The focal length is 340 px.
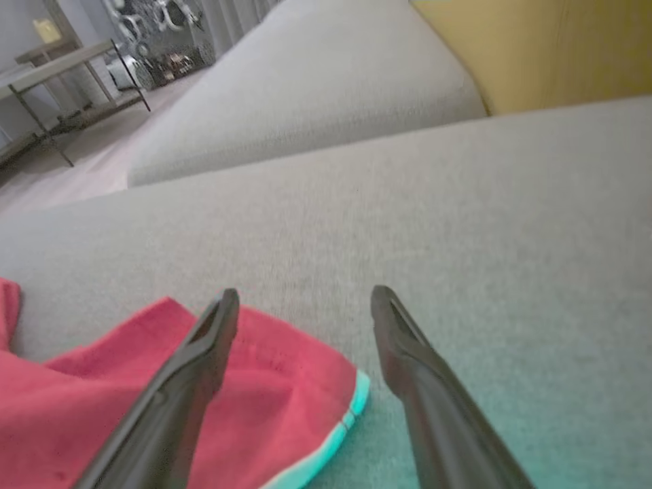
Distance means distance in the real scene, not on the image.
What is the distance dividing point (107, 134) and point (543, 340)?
8.485ft

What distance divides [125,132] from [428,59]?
208.6cm

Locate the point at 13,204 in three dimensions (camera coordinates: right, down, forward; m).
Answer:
(-1.581, -0.212, 1.560)

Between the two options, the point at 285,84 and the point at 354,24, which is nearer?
the point at 285,84

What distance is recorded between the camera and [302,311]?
0.151 m

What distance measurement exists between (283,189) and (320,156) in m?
0.062

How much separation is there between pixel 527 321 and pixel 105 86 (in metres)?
3.528

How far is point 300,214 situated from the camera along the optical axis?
0.214 metres

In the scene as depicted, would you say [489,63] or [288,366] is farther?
[489,63]

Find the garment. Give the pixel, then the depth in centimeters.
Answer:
(35, 407), 9.5 centimeters

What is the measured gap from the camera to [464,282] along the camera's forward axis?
146 mm

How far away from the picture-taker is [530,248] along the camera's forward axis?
0.154m

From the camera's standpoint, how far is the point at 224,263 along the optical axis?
0.629ft

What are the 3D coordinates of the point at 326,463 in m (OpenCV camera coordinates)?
(0.000, 0.071, 0.103)

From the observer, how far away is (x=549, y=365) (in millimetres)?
114

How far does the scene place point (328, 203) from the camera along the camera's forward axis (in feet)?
0.716

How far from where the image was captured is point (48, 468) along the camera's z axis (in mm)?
96

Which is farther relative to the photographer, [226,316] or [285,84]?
[285,84]
